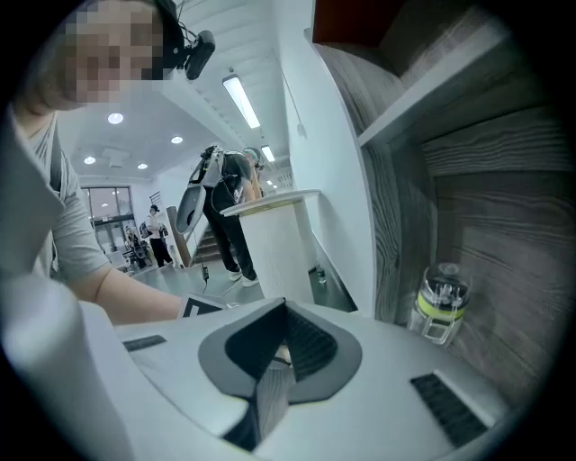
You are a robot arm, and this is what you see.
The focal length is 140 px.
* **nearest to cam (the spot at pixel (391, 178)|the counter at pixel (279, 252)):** the spot at pixel (391, 178)
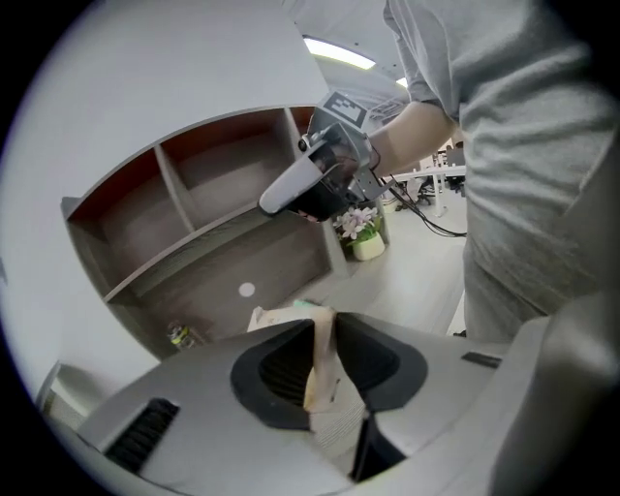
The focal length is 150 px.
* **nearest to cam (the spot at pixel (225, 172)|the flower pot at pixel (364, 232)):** the spot at pixel (225, 172)
